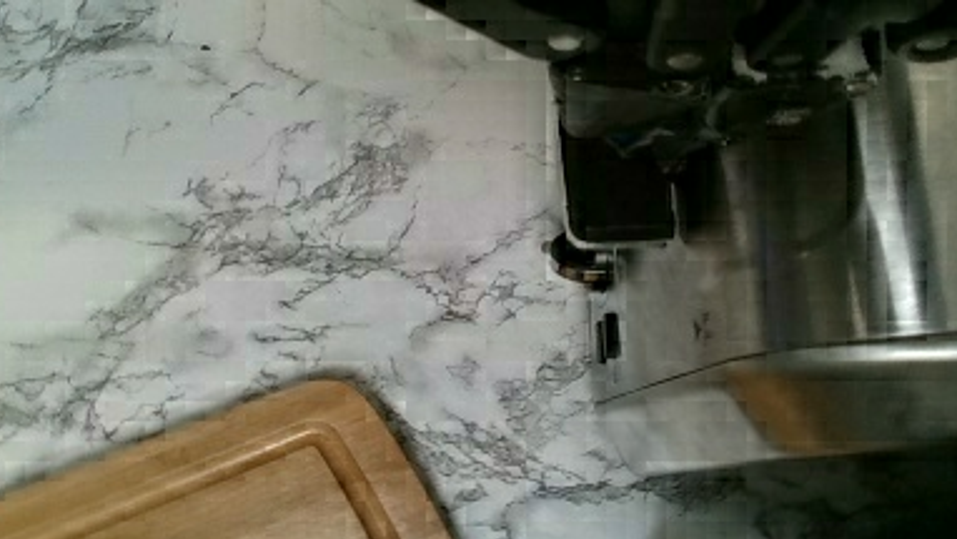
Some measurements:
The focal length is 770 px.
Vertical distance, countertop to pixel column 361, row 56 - 0.0cm
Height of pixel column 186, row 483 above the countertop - 1.7cm
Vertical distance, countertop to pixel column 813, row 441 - 15.7cm
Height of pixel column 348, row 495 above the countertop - 1.6cm
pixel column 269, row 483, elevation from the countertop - 1.7cm
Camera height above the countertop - 31.8cm
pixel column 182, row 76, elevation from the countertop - 0.0cm
